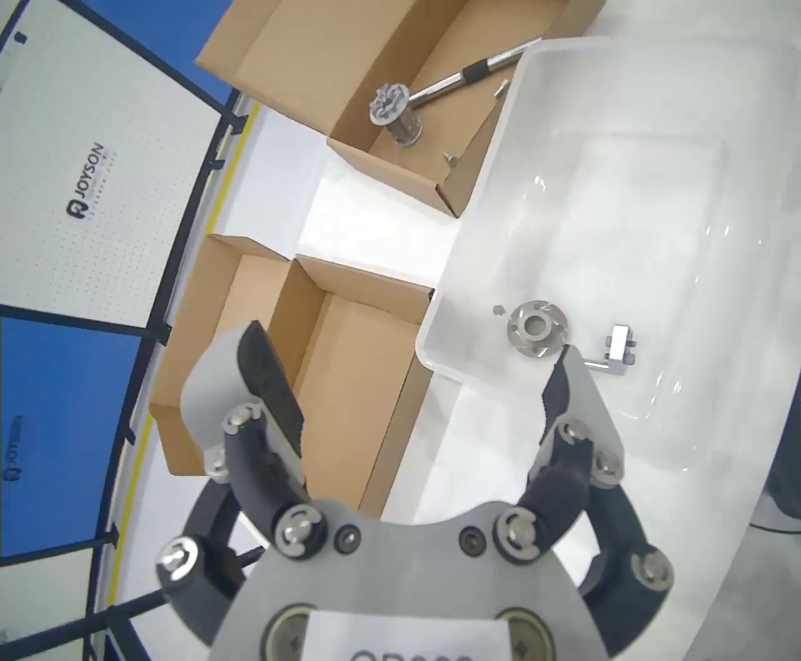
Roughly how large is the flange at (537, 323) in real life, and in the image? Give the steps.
Actual size ≈ 5.5 cm
Endpoints: (537, 300), (537, 358)
Size in pixels = 358 − 300 = 58 px
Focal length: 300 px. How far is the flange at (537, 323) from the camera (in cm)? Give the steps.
Depth = focal length × actual size / size in pixels = 300 × 5.5 / 58 = 28.4 cm
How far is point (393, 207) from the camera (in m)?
0.395
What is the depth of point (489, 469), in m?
0.292
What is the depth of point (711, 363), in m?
0.221
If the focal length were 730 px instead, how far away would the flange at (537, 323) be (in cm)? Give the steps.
Depth = focal length × actual size / size in pixels = 730 × 5.5 / 58 = 69.2 cm
